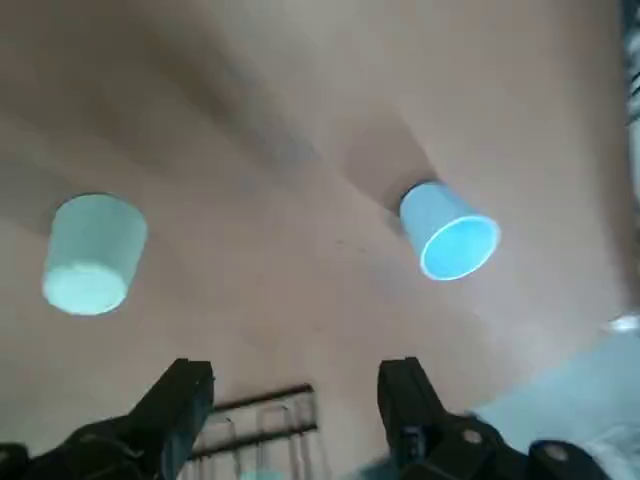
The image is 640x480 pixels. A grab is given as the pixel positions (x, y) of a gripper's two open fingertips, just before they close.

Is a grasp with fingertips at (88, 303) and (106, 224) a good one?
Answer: Yes

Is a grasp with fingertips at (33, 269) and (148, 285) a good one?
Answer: Yes

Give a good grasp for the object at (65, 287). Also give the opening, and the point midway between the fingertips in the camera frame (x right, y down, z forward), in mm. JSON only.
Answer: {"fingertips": [[32, 249], [147, 277]], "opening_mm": 84, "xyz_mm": [-184, 16, 308]}

